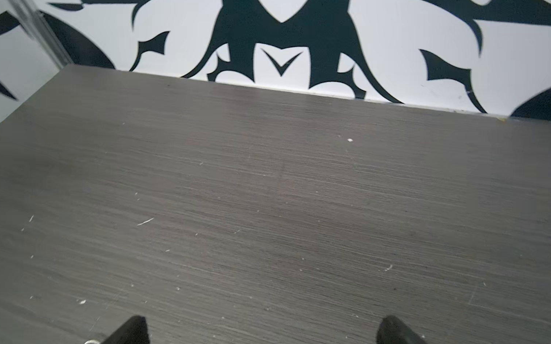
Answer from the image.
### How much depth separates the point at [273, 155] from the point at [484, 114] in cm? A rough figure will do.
Roughly 7cm

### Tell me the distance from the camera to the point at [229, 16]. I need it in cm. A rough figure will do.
Roughly 49cm

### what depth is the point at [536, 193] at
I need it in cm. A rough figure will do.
Roughly 37cm

